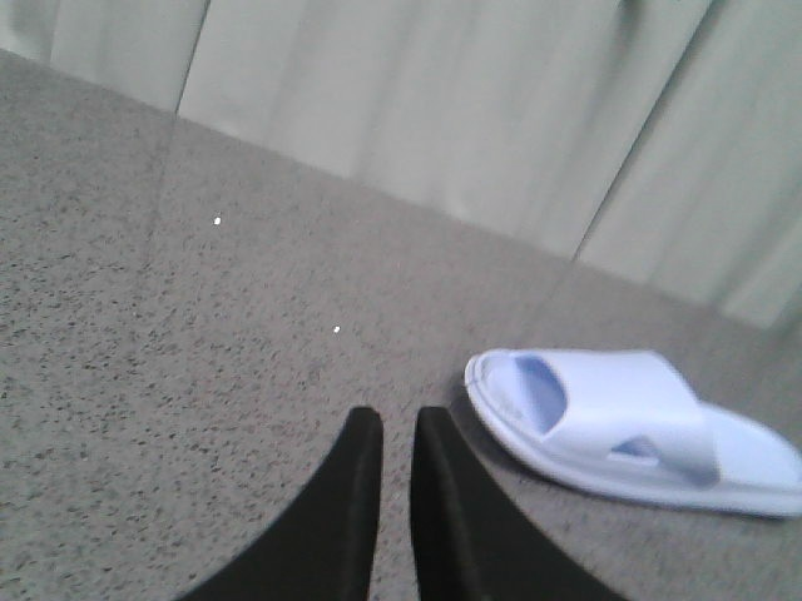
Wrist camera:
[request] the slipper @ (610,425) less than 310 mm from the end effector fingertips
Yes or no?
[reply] Yes
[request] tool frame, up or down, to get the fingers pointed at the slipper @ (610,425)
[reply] Down
